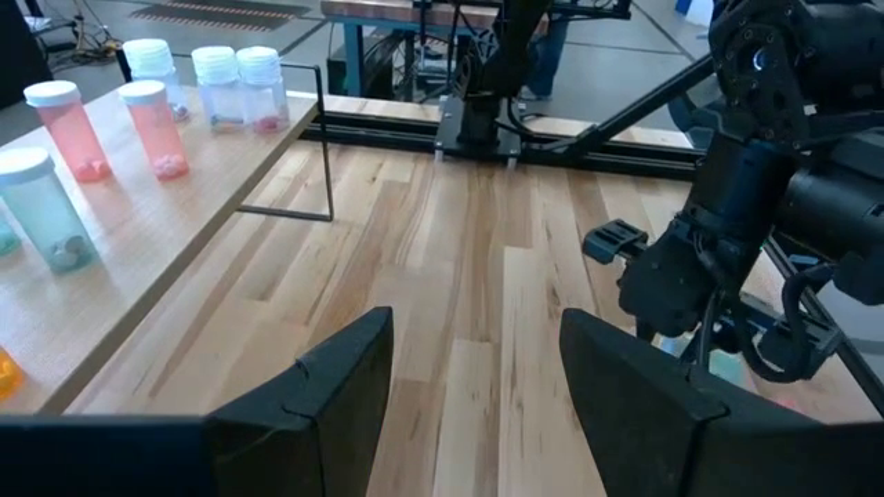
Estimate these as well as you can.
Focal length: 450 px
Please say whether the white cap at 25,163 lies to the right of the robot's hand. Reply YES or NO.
NO
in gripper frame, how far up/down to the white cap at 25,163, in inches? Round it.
1 in up
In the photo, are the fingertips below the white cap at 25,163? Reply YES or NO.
YES
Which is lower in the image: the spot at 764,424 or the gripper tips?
the spot at 764,424
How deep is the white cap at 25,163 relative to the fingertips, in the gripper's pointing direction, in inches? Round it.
5 in
